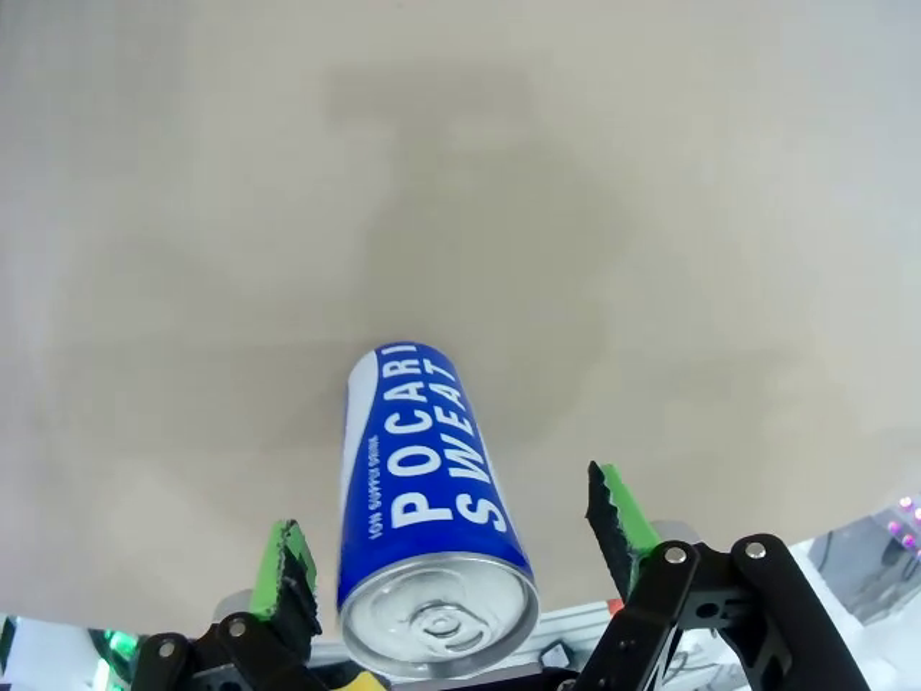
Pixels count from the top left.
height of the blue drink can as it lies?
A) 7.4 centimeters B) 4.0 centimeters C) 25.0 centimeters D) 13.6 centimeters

D

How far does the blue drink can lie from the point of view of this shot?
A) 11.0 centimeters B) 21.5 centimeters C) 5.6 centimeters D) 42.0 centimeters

A

